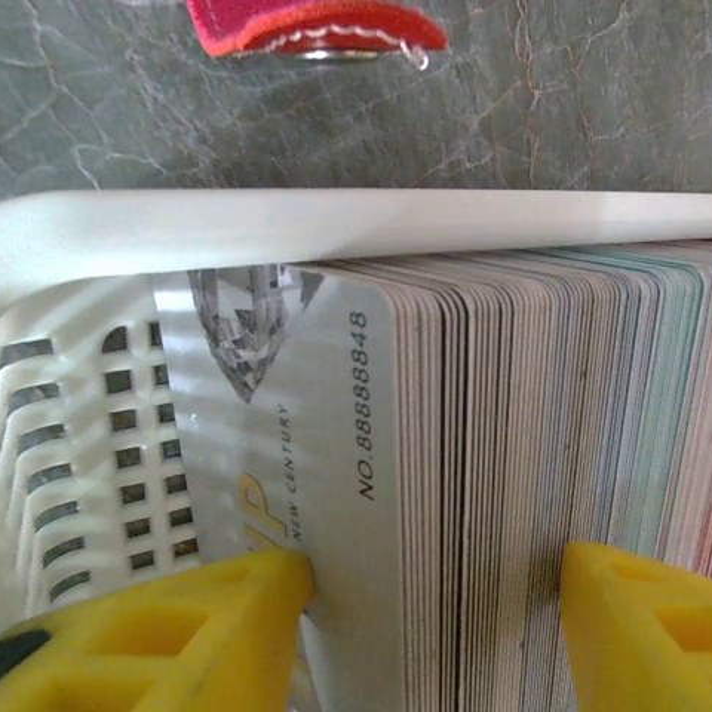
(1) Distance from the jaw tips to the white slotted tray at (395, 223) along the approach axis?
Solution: About 0.010 m.
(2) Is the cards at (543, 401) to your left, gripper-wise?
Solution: No.
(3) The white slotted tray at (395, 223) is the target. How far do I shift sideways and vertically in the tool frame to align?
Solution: 0.005 m to the left, then 0.054 m up.
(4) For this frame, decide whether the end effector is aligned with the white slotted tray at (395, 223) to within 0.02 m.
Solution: No.
